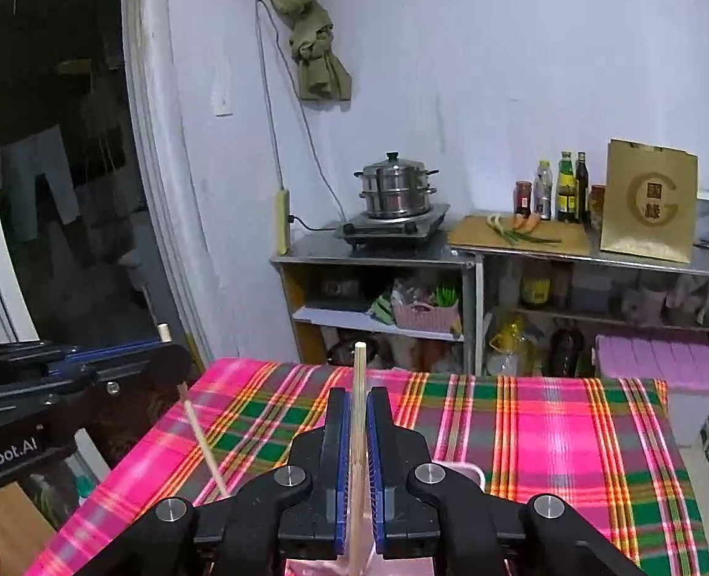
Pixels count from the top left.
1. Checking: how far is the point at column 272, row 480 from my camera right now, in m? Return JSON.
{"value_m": 0.07}
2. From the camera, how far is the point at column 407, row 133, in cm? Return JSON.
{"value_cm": 147}
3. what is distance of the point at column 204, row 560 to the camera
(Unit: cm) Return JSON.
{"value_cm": 6}
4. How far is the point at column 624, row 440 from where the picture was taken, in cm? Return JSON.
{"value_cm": 38}
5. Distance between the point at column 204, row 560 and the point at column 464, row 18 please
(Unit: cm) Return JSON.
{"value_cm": 163}
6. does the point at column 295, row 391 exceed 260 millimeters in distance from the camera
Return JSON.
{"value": true}
